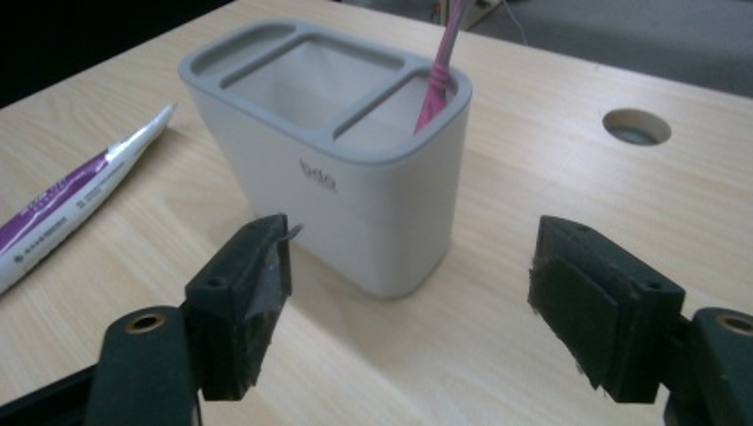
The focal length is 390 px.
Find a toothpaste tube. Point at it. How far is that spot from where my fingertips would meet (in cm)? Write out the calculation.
Where the fingertips would meet: at (406, 235), depth ≈ 11.2 cm
Toothpaste tube: at (54, 215), depth ≈ 27.0 cm
Forward = object depth − fingertip depth = 27.0 − 11.2 = 15.8 cm
Right of the fingertips ≈ -23.5 cm
Down from the fingertips ≈ -0.4 cm
Total distance = √(forward² + right² + down²) = √(15.8² + (-23.5)² + (-0.4)²) = 28.3 cm
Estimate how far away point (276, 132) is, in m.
0.162
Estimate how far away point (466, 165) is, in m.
0.303
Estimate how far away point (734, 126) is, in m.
0.308
